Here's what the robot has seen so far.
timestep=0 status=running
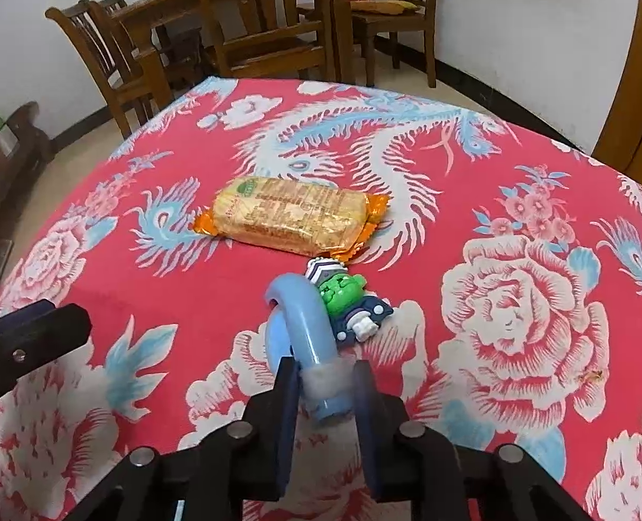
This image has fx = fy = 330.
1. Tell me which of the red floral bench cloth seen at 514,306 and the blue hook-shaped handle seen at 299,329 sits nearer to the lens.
Of the red floral bench cloth seen at 514,306 and the blue hook-shaped handle seen at 299,329, nearest the camera position is the blue hook-shaped handle.
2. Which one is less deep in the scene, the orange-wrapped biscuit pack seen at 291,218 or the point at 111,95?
In the comparison between the orange-wrapped biscuit pack seen at 291,218 and the point at 111,95, the closer to the camera is the orange-wrapped biscuit pack seen at 291,218.
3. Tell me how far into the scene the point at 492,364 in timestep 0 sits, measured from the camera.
Looking through the camera, the point at 492,364 in timestep 0 is about 132 millimetres away.
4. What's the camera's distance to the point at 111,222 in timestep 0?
The distance between the lens and the point at 111,222 in timestep 0 is 226 millimetres.
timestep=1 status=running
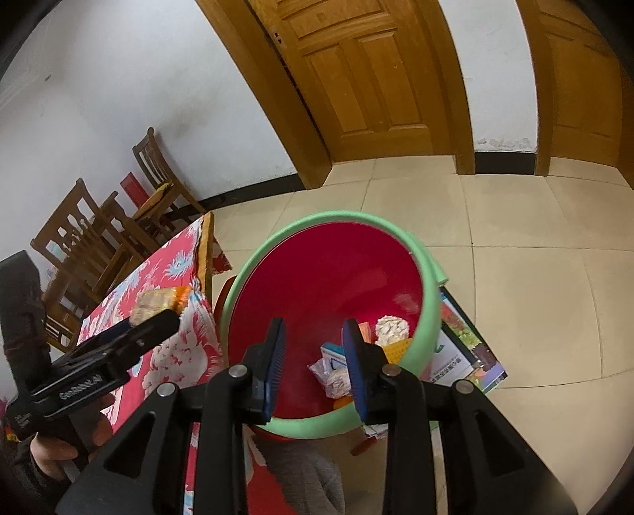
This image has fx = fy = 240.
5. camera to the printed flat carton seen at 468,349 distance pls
In camera coordinates, the printed flat carton seen at 468,349 has a depth of 334 millimetres.
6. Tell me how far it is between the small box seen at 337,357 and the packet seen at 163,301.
The straight-line distance between the small box seen at 337,357 and the packet seen at 163,301 is 301 millimetres.
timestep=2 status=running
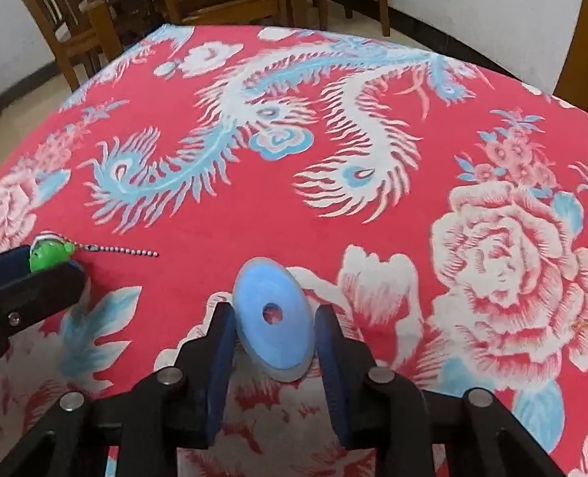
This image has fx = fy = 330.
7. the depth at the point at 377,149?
The camera is separated from the point at 377,149 by 189 millimetres.
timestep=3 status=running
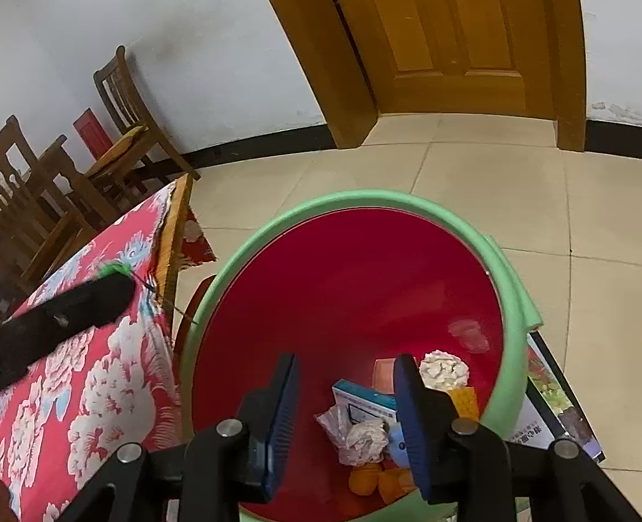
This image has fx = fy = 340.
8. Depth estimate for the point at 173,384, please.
Along the camera's viewing axis, the point at 173,384 is 206 millimetres out.
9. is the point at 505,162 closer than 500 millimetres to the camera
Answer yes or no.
No.
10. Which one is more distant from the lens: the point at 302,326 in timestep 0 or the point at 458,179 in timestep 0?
Of the point at 302,326 in timestep 0 and the point at 458,179 in timestep 0, the one sitting further away is the point at 458,179 in timestep 0.
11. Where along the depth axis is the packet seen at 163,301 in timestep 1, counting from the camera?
Seen from the camera, the packet seen at 163,301 in timestep 1 lies at a depth of 160 millimetres.
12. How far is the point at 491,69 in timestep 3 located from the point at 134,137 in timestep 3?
The direct distance between the point at 491,69 in timestep 3 and the point at 134,137 in timestep 3 works out to 1731 millimetres.
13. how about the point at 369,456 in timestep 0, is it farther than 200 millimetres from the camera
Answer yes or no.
No.
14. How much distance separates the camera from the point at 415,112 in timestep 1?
The distance between the camera and the point at 415,112 in timestep 1 comes out to 1042 millimetres.
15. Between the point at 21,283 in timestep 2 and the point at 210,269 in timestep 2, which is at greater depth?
Between the point at 21,283 in timestep 2 and the point at 210,269 in timestep 2, the one lying at greater depth is the point at 210,269 in timestep 2.
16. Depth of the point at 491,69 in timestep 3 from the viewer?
Measured from the camera, the point at 491,69 in timestep 3 is 1037 millimetres away.
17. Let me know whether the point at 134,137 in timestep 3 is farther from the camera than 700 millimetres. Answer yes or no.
Yes.
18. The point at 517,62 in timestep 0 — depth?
Seen from the camera, the point at 517,62 in timestep 0 lies at a depth of 1029 millimetres.
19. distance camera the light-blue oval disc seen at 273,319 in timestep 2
The distance from the camera to the light-blue oval disc seen at 273,319 in timestep 2 is 131 millimetres.
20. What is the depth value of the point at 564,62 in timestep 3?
The picture puts the point at 564,62 in timestep 3 at a depth of 693 millimetres.
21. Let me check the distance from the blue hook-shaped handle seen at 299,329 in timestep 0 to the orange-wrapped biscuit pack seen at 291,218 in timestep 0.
Between the blue hook-shaped handle seen at 299,329 in timestep 0 and the orange-wrapped biscuit pack seen at 291,218 in timestep 0, the distance is 70 millimetres.
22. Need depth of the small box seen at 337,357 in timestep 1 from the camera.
The small box seen at 337,357 in timestep 1 sits 384 millimetres from the camera.
